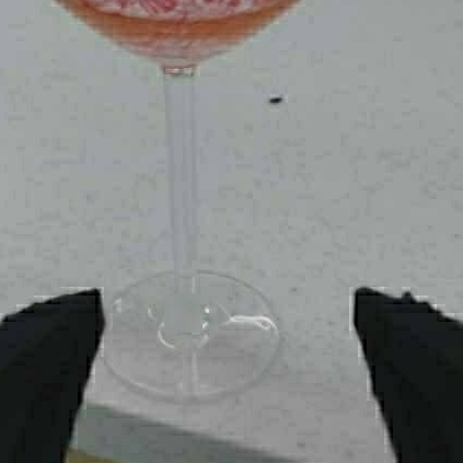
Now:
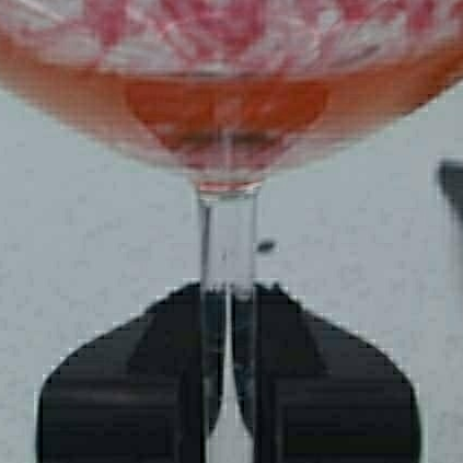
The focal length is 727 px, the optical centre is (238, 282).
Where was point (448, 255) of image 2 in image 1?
[387, 102]
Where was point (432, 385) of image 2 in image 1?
[353, 162]
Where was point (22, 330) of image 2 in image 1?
[123, 131]
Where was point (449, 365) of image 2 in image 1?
[366, 154]
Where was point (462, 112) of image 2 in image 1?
[433, 15]
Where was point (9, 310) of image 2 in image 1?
[115, 121]
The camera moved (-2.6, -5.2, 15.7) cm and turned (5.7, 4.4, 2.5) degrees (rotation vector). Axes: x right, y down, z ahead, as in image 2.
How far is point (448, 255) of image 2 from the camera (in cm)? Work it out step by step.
Same point in image 1: (387, 102)
Lens distortion: small
Without the rotation = (387, 102) rotated by (-5.7, -4.4, -2.5) degrees = (321, 174)
Disparity in x = 321 - 448 = -127 px
Pixels from centre = 321 - 238 = 83 px
Depth = (focal length * move right - pixels from centre * move ahead) / disparity = (727 * (-2.6) - 83 * 15.7) / (-127) = (-1890.2 - 1303.1) / (-127) = -3193.3 / (-127) = 25.1 cm
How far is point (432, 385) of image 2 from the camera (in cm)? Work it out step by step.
Same point in image 1: (353, 162)
Lens distortion: small
Without the rotation = (353, 162) rotated by (-5.7, -4.4, -2.5) degrees = (292, 232)
Disparity in y = 232 - 385 = -153 px
Pixels from centre = 232 - 282 = -50 px
Depth = (focal length * move down - pixels from centre * move ahead) / disparity = (727 * (-5.2) - (-50) * 15.7) / (-153) = (-3780.4 - (-785)) / (-153) = -2995.4 / (-153) = 19.6 cm
